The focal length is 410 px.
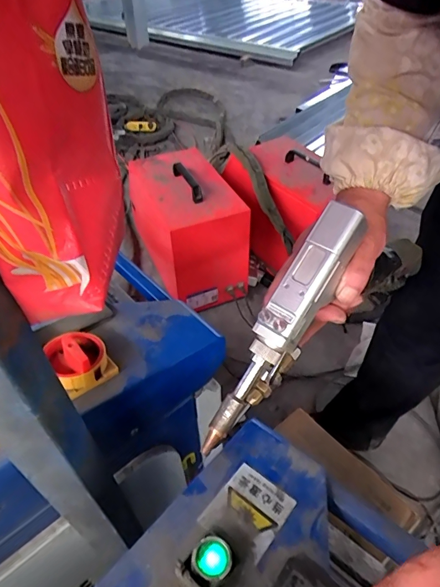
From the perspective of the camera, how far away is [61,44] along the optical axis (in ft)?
0.60

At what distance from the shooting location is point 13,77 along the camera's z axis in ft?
0.55

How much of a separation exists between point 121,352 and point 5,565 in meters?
0.24

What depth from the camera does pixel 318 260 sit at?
34.8cm

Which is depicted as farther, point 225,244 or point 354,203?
point 225,244

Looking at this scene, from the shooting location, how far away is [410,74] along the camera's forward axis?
392mm

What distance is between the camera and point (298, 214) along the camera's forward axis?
125.8 cm

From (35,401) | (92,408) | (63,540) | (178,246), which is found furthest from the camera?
(178,246)

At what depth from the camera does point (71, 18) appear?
0.19 meters

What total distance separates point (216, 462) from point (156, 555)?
88mm

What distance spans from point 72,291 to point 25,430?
106 millimetres

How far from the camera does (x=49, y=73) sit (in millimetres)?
181

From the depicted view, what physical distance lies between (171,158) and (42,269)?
1222 mm

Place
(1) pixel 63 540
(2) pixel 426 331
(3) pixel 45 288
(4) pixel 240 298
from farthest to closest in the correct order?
(4) pixel 240 298
(2) pixel 426 331
(1) pixel 63 540
(3) pixel 45 288

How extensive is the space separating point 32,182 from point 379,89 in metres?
0.36

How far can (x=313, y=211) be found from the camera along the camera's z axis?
1255 millimetres

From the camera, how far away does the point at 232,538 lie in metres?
0.32

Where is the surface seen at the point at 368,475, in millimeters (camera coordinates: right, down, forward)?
(261, 320, 724)

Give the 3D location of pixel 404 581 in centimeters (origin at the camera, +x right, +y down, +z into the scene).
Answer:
(11.1, 17.3, 24.7)

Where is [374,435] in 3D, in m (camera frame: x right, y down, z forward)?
(0.376, 0.346, 1.003)

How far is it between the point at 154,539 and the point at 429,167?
40.6 cm

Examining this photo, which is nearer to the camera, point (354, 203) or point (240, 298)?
point (354, 203)

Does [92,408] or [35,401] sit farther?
[92,408]
